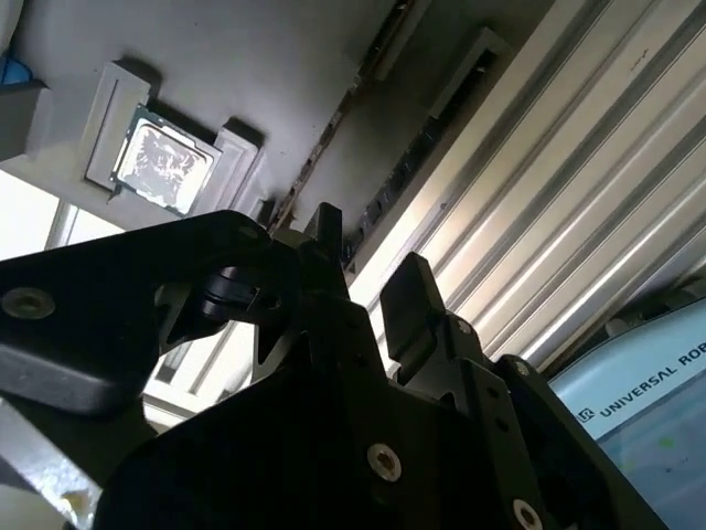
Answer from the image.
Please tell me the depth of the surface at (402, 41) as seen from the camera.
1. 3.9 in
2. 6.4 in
2. 6.4 in
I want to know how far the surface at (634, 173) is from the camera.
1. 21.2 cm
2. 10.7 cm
1. 21.2 cm
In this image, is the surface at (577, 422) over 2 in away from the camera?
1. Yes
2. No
1. Yes
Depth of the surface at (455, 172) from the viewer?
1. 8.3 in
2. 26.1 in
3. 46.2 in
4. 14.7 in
1. 8.3 in
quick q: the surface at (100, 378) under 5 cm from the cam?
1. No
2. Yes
1. No
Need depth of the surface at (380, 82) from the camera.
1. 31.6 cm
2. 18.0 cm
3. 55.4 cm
2. 18.0 cm
